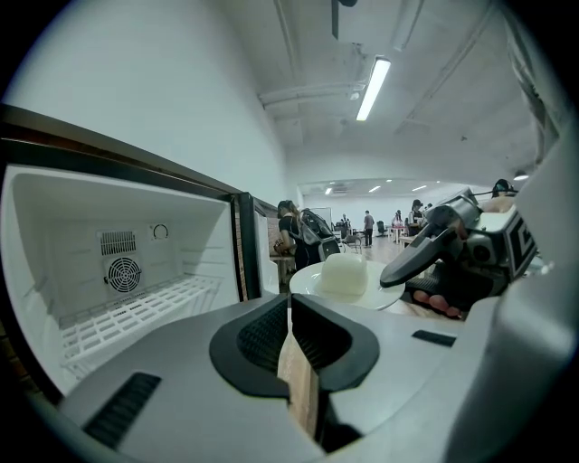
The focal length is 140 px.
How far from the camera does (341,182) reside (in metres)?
2.975

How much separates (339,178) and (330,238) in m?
2.090

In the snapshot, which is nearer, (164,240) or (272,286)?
(164,240)

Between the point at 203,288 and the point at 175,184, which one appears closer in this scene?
the point at 175,184

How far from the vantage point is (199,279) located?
12.88 inches

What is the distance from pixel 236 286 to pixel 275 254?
1.581m

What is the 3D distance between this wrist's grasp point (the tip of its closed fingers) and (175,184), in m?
0.237

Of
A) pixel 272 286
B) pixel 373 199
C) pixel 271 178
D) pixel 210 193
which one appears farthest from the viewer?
pixel 373 199

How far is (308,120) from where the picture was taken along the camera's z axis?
218.9 cm

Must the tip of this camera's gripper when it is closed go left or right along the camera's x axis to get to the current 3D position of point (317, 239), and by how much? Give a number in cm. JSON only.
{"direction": "right", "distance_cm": 26.9}

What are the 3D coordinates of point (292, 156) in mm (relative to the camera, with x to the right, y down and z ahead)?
(85, -1706, 2890)

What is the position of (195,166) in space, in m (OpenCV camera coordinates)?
(-0.424, -0.295, 0.518)

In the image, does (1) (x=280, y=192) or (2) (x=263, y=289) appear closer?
(2) (x=263, y=289)

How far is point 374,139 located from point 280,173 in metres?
2.474

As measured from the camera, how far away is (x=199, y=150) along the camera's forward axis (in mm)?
528

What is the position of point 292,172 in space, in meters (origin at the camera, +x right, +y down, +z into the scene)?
(0.084, -1.337, 2.933)

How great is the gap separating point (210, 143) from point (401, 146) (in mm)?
3974

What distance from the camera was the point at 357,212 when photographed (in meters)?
4.593

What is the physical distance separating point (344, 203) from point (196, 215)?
5.075 m

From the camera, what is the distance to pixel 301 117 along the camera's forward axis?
197.4cm

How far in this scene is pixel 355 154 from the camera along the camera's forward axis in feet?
8.771

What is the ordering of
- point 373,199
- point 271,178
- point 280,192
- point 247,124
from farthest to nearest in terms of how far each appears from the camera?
point 373,199, point 280,192, point 271,178, point 247,124

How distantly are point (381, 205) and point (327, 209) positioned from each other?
6.455 ft

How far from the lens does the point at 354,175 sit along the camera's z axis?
276.4cm

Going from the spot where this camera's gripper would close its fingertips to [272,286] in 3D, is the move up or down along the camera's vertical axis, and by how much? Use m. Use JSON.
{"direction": "down", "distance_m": 0.231}

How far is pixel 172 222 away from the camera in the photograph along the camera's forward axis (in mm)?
329

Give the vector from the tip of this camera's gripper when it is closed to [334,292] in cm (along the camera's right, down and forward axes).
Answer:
(4.7, 2.1, 4.3)
